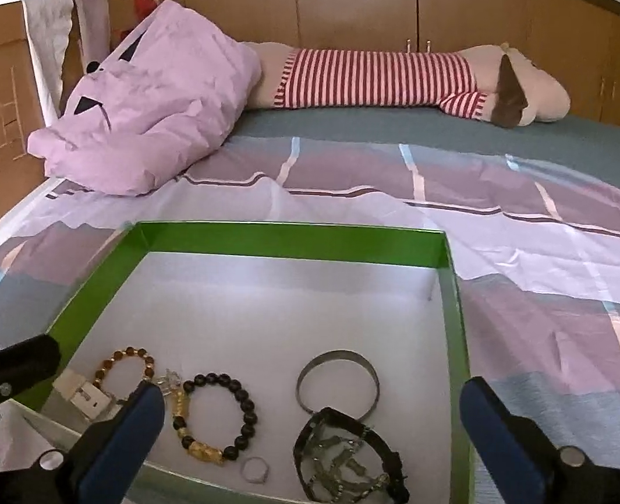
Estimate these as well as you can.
Point to the green box, then give the depth in cm.
Answer: (453, 322), 20 cm
Check whether the camera can see a soft bedspread. Yes or no?
Answer: yes
Determine whether point (357, 195) or point (386, 127) is closer to the camera.
Answer: point (357, 195)
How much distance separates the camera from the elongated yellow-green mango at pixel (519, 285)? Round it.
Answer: This photo doesn't show any elongated yellow-green mango.
From the camera, how far is point (109, 430)? Round it.
Answer: about 7 cm
